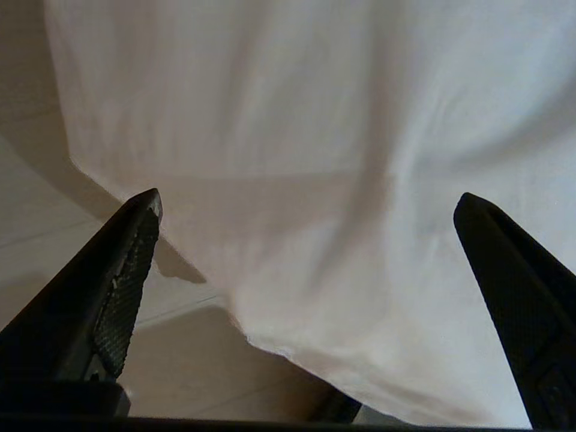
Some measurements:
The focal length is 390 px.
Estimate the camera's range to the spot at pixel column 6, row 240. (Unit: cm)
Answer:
Depth: 59.4 cm.
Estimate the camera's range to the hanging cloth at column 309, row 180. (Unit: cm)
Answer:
Depth: 14.5 cm.
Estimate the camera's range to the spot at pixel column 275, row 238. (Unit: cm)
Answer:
Depth: 15.7 cm.
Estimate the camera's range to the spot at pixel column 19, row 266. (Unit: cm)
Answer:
Depth: 60.6 cm.
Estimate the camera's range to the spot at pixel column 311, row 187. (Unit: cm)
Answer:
Depth: 14.6 cm.
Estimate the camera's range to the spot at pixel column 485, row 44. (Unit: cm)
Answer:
Depth: 13.0 cm.
